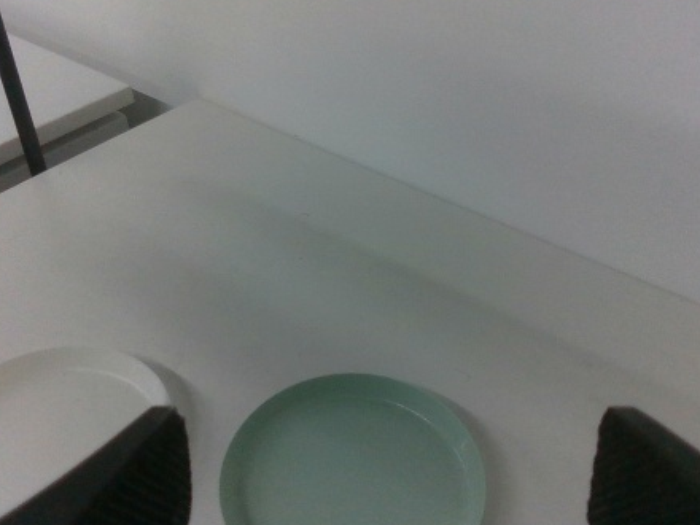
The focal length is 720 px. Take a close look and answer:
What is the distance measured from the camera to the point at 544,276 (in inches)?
27.70

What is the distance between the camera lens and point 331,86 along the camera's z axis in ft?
2.714

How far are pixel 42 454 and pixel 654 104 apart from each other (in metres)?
0.564

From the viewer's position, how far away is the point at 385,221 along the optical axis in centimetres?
76.5

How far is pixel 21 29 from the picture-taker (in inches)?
46.73

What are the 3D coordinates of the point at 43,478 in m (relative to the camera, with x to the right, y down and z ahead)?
(-0.220, 0.155, 0.524)

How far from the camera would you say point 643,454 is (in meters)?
0.099

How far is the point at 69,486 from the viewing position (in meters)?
0.087

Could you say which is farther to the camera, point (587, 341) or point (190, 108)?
point (190, 108)

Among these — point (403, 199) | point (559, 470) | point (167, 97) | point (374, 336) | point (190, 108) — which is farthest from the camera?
point (167, 97)

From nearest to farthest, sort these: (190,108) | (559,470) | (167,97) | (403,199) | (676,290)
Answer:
(559,470) → (676,290) → (403,199) → (190,108) → (167,97)

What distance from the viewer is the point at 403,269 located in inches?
27.80

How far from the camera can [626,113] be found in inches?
24.84

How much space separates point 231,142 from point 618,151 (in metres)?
0.452

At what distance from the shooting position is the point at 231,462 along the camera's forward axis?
51.6cm

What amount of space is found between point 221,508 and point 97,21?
80.6cm

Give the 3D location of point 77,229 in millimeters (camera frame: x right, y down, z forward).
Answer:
(-277, -33, 736)

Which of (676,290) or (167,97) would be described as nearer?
(676,290)

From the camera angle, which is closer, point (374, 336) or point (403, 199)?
point (374, 336)

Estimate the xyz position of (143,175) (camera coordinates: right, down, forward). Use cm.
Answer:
(-23.2, -9.8, 81.4)

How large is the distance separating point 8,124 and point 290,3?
39.5 cm

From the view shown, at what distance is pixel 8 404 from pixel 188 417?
0.144 m

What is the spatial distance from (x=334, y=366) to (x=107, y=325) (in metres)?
0.205
